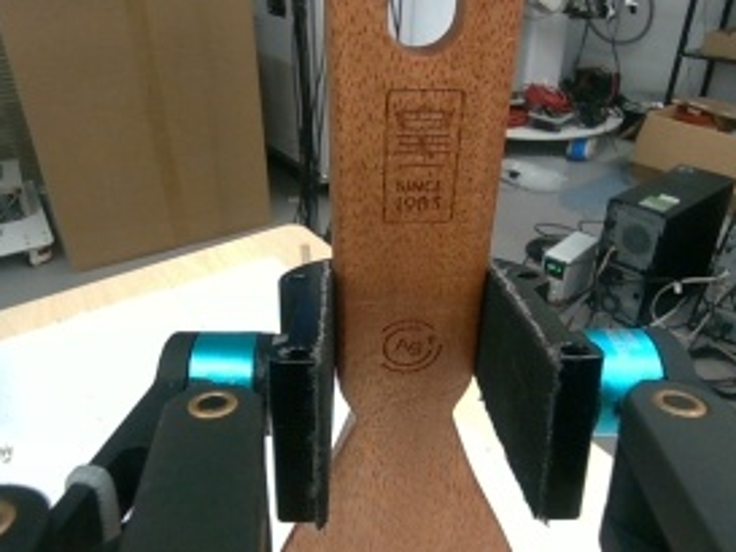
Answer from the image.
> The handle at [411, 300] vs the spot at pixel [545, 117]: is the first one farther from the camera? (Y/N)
N
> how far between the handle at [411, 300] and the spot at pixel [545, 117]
About 2.895 meters, straight-line.
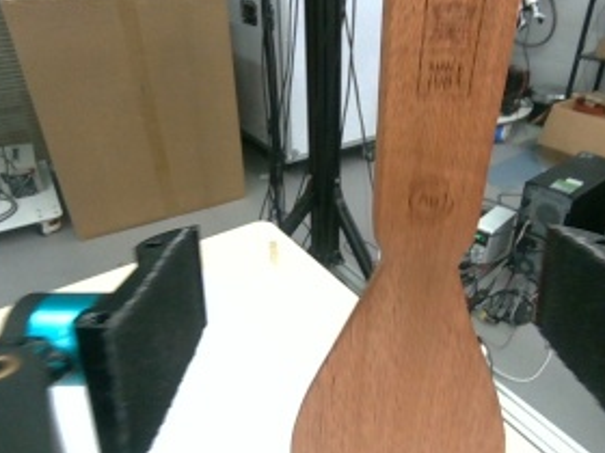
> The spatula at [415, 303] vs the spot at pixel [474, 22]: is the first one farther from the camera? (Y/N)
Y
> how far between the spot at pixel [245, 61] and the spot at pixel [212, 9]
About 0.505 meters, straight-line.
